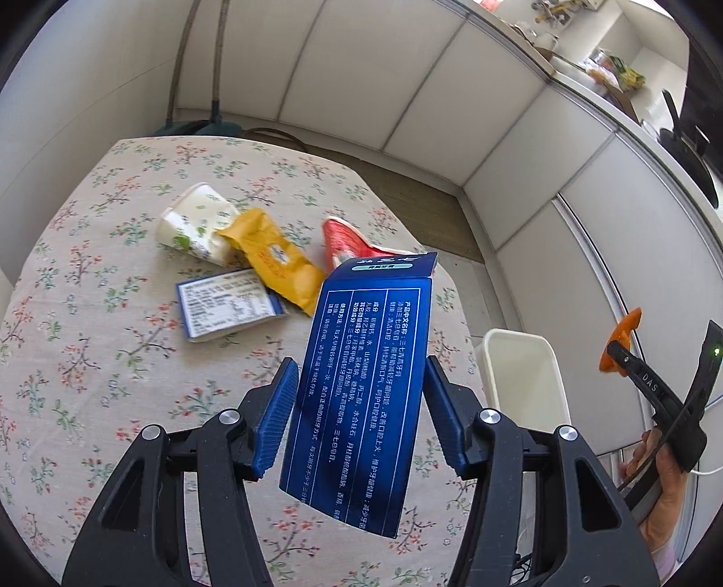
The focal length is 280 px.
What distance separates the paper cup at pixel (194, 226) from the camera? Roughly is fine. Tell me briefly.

It's 24cm away.

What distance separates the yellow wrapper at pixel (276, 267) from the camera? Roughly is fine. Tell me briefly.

It's 28cm away.

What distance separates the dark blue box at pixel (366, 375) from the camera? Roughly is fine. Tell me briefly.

It's 11cm away.

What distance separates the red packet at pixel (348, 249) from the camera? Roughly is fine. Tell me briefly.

It's 28cm away.

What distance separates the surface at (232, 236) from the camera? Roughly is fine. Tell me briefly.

It's 24cm away.

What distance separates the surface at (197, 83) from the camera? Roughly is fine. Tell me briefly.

It's 60cm away.

